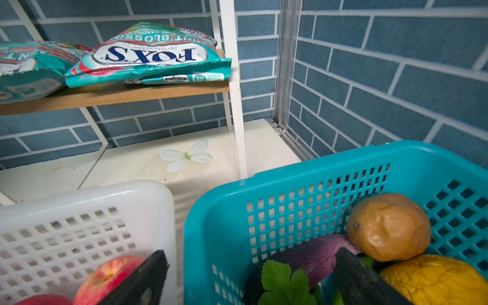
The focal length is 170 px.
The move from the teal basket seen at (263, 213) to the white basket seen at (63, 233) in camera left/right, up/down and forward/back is 17.0 centimetres left, 0.9 centimetres down and 2.3 centimetres back.
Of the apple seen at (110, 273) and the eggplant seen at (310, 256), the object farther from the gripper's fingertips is the apple.
